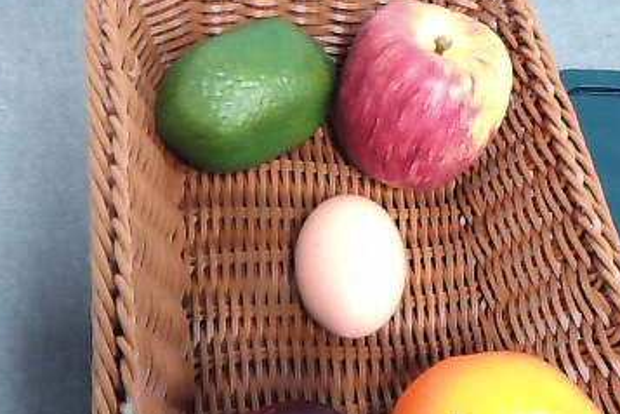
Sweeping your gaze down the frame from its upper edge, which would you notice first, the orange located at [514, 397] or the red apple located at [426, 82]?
The red apple.

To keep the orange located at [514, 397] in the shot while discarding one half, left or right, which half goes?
Left.

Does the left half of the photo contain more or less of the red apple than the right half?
Less.

